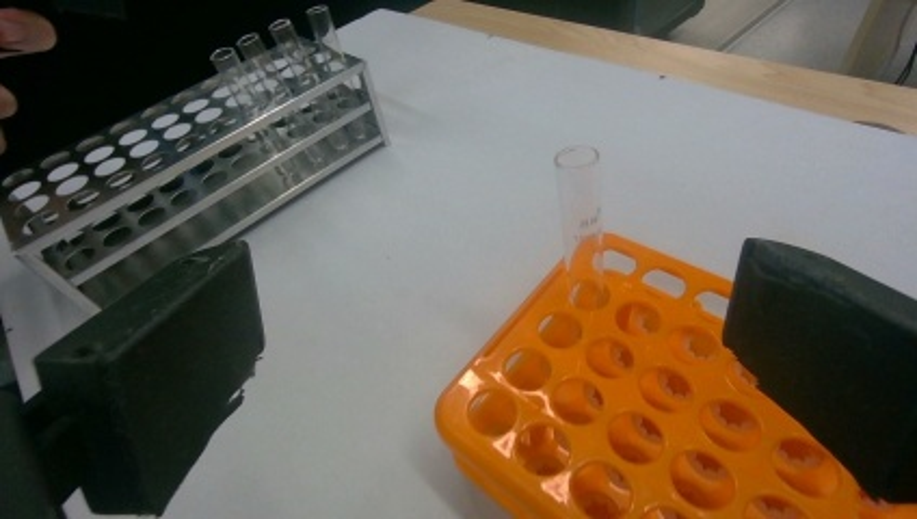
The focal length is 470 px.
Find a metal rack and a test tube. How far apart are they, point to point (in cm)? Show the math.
Metal rack: pixel (94, 202), depth ≈ 27.3 cm
Test tube: pixel (578, 169), depth ≈ 15.9 cm
Offset across the image ≈ 25.4 cm
Depth offset = 27.3 - 15.9 = 11.4 cm
Total distance = √(offset across the image² + depth offset²) = √(25.4² + 11.4²) = 27.8 cm
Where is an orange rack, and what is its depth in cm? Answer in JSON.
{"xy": [608, 420], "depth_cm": 16.6}
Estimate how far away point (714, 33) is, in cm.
186.1
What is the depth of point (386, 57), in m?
0.511
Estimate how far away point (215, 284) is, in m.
0.072
